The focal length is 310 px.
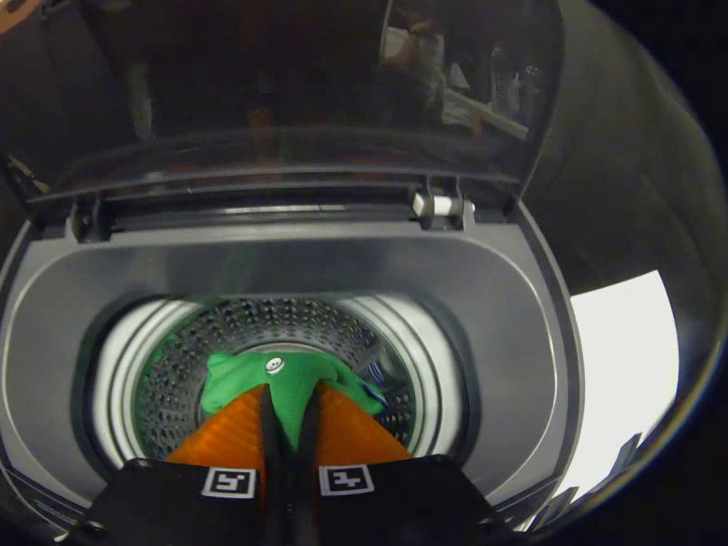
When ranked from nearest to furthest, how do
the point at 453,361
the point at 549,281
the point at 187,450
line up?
the point at 187,450
the point at 549,281
the point at 453,361

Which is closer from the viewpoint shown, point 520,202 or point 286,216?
point 286,216

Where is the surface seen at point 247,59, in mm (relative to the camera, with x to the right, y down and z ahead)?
(-47, -119, 105)

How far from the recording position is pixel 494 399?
0.190 meters

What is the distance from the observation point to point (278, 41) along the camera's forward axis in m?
0.100

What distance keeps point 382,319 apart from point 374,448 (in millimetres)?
156

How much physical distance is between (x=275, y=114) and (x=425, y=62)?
0.292ft

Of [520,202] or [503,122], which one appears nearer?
[503,122]

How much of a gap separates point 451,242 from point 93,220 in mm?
231

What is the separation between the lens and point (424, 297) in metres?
0.245

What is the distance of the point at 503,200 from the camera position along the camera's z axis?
209 mm

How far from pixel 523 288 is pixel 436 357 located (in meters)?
0.096

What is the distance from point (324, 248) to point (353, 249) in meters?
0.018

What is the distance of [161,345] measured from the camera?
196mm

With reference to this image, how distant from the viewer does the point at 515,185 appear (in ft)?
0.639

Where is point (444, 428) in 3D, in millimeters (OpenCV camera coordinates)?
(72, 138, 209)

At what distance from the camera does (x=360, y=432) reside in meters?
0.097

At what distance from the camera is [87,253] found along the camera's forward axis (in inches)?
5.26

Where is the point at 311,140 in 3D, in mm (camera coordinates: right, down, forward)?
(-26, -84, 154)

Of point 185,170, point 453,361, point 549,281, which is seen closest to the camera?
point 185,170

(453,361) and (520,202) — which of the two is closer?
(520,202)

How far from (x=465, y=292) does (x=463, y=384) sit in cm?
8.5

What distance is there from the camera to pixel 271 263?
182mm
